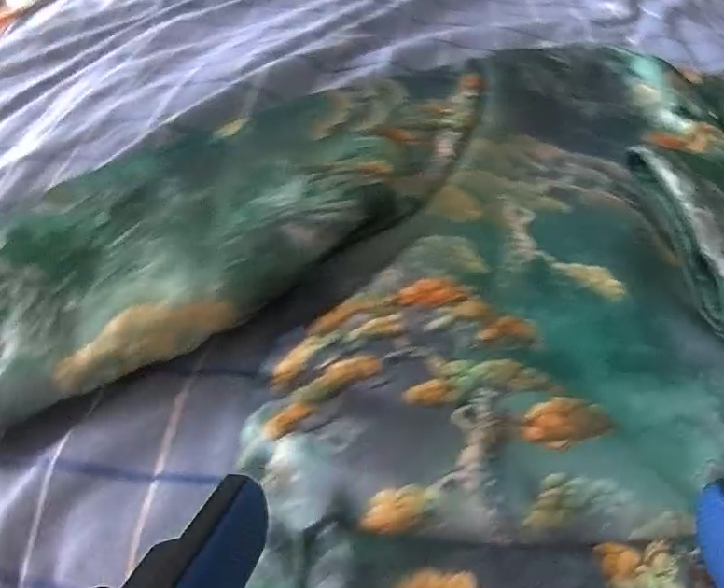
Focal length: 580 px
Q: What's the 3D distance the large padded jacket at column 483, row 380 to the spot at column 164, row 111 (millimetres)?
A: 338 millimetres
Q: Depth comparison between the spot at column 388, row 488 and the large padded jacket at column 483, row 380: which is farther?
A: the large padded jacket at column 483, row 380
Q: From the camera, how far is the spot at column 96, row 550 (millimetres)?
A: 187 millimetres
